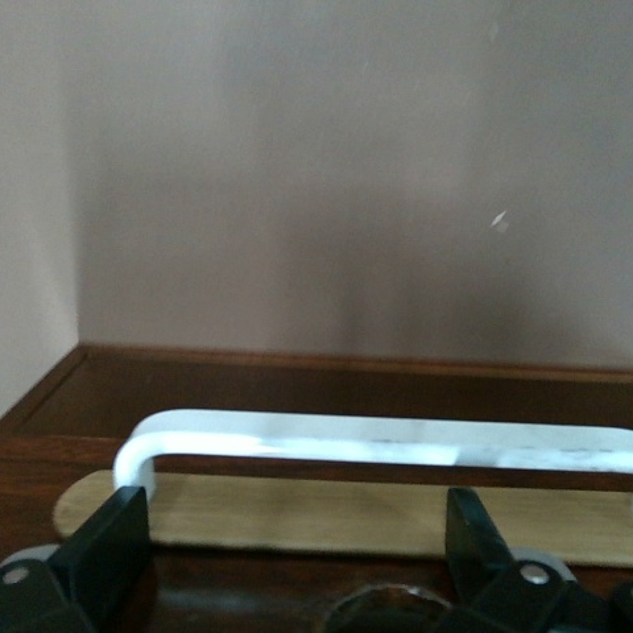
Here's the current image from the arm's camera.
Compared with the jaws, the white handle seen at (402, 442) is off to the right.
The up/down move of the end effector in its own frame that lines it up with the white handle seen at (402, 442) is 0.03 metres up.
